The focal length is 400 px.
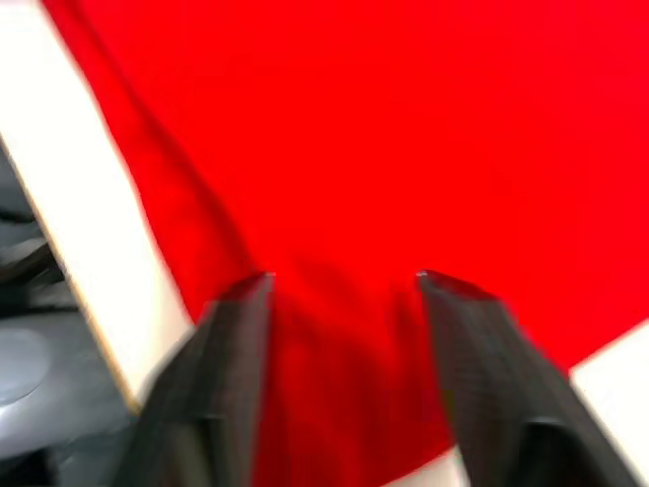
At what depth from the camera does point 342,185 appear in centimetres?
11.9

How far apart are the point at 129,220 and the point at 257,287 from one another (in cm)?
8.3

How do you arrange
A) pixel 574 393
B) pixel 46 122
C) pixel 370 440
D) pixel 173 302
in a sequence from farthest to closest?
pixel 46 122 → pixel 173 302 → pixel 370 440 → pixel 574 393

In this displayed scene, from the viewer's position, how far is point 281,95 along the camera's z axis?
5.46 inches

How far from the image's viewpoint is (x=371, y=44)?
15.1 cm

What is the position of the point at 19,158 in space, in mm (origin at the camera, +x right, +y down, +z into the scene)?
(-127, -33, 166)

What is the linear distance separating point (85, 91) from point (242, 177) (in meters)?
0.102

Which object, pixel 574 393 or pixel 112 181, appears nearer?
pixel 574 393

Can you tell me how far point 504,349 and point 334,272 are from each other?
0.049 meters

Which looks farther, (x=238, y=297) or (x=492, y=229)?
(x=492, y=229)

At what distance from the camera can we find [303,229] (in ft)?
0.365

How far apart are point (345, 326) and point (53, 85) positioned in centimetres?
17.6

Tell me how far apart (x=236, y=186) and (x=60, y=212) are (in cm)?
8.0

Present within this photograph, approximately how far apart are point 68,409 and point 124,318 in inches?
8.76

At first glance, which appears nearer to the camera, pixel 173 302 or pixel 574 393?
pixel 574 393

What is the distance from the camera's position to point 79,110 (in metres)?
0.170

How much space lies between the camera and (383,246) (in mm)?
109

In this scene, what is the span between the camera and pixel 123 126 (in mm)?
147

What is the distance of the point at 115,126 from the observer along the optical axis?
14.9 cm

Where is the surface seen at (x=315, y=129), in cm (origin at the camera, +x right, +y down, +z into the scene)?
(-0.2, -3.6, 13.1)

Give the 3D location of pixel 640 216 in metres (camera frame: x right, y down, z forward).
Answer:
(0.094, -0.006, 0.117)

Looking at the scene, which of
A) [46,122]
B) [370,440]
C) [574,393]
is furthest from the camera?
[46,122]

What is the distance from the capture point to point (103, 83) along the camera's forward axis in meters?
0.156
